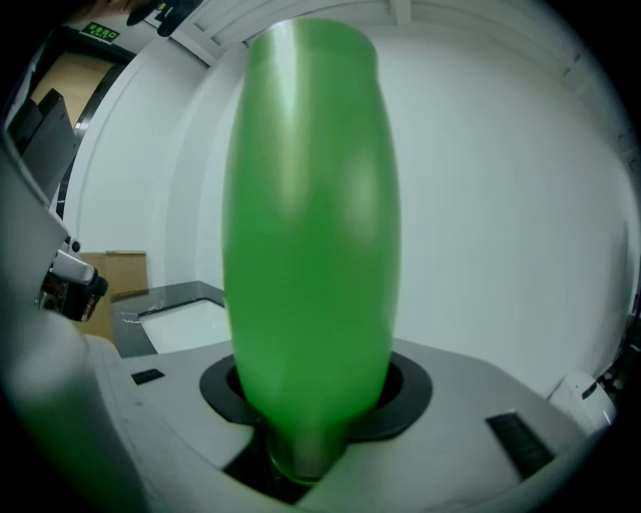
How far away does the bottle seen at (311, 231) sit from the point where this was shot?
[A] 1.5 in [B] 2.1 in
A

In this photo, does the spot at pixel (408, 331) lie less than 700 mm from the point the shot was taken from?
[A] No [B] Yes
B

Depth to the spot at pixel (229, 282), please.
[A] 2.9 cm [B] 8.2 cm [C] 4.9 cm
C

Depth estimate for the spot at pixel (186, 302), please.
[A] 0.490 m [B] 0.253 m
A

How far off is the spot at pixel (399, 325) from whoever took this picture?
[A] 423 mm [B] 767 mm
A

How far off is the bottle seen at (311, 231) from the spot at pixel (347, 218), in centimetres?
1.0 cm

